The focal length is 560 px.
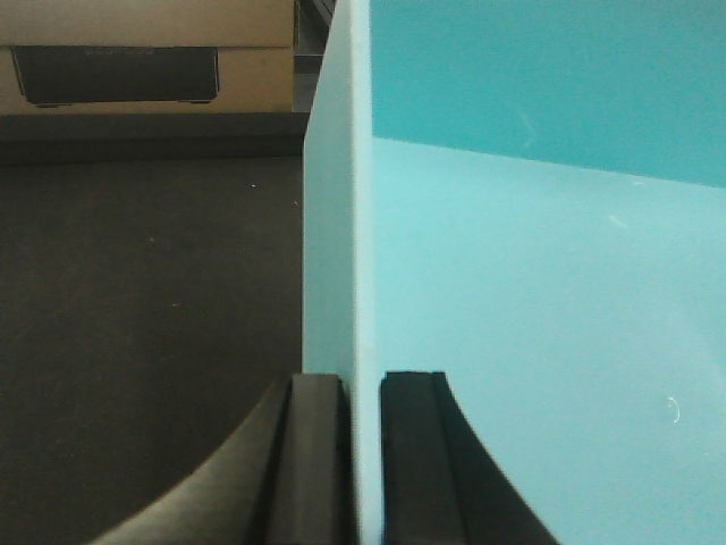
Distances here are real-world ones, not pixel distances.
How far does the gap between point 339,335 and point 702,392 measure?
7.74 inches

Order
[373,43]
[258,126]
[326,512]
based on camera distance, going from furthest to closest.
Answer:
[258,126] → [373,43] → [326,512]

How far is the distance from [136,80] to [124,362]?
1.236 feet

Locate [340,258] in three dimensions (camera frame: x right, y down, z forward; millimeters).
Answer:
(-2, 2, 130)

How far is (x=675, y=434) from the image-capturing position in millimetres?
230

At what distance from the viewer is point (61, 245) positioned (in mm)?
710

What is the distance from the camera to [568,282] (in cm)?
23.9

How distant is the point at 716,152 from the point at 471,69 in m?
0.132

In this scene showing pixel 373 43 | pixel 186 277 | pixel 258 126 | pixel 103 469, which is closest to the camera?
pixel 373 43

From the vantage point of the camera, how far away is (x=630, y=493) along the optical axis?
216 mm

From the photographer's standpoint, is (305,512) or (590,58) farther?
(590,58)

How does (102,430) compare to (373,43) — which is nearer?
(373,43)

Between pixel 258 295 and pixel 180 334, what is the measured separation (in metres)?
0.104

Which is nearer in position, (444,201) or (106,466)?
(444,201)

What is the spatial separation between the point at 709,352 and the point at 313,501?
234 millimetres

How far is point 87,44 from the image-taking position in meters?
0.707

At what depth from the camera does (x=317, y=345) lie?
0.546 ft

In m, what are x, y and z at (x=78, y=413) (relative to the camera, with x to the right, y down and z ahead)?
(-0.253, 0.155, 0.532)

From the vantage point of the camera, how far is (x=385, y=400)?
94 millimetres

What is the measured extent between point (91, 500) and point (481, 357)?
1.318ft

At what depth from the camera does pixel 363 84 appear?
124 millimetres

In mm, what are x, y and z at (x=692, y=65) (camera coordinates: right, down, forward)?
(141, -75, 231)

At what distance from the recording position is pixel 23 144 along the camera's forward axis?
0.715 m
